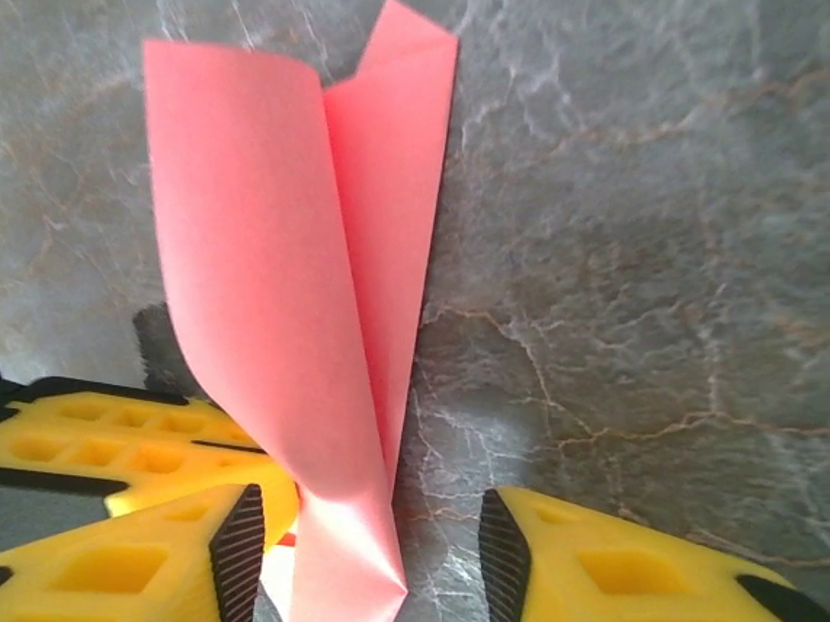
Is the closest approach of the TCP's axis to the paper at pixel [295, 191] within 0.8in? nope
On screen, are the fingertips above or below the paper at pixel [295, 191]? below
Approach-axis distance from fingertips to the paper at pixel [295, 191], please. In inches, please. ~0.8in
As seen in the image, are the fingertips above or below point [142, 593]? above
